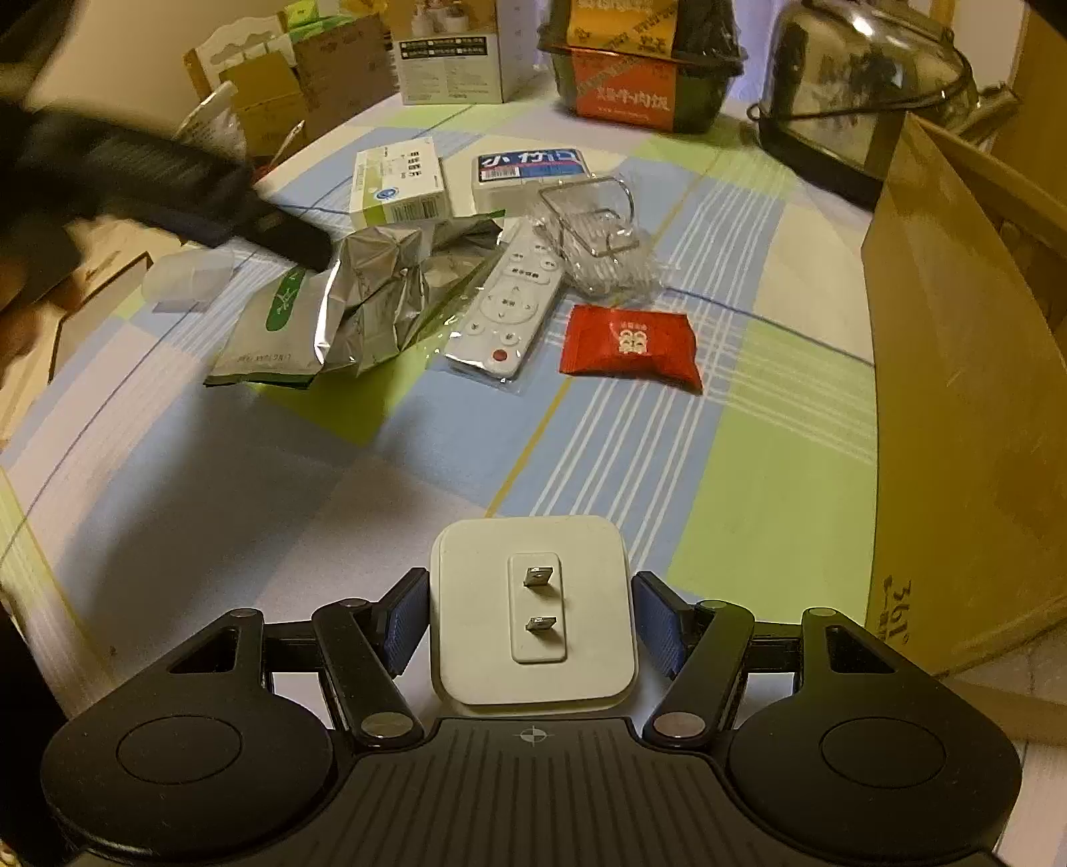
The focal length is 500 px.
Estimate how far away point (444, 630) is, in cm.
11.6
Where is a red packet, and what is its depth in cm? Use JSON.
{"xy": [613, 341], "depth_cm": 23.6}
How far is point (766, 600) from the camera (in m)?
0.179
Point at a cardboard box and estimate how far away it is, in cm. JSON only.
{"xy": [472, 49], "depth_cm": 40.6}
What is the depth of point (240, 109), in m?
0.845
